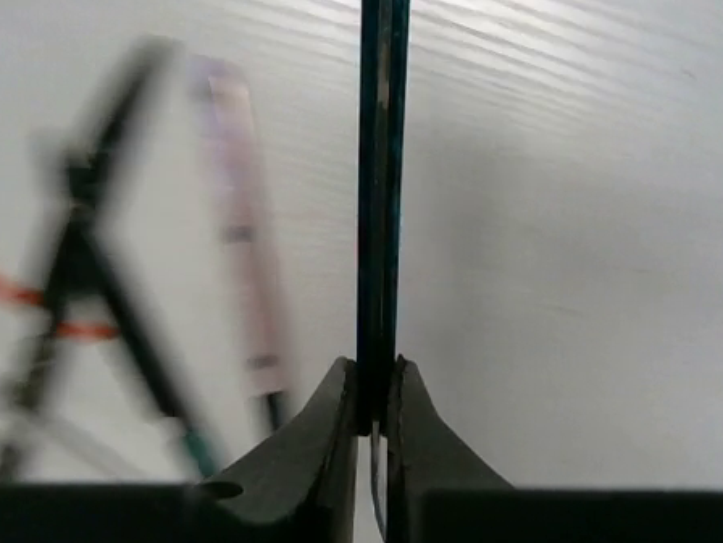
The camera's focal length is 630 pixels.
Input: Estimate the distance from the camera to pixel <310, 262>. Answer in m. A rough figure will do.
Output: Estimated at 0.23 meters.
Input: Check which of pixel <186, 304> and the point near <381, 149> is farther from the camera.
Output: Pixel <186, 304> is deeper.
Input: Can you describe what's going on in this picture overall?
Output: A gripper with dark, tapered fingers is holding a slim, dark, glossy object upright in the frame above a whitish surface with faint grain lines. To the left, out of focus, lie a pale pink stick-like object with a dark tip and a black forked object with a reddish-orange band near it.
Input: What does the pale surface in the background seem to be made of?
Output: It seems to be whitish wood or a wood-effect laminate.
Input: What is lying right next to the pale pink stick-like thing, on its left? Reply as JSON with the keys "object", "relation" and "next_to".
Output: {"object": "blurry black forked object", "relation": "left of", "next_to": "pale pink stick-like object"}
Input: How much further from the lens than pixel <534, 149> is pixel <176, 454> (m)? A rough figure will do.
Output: 0.05 meters more distance.
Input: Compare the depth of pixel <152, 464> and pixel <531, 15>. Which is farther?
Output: Pixel <152, 464>, it's more distant.
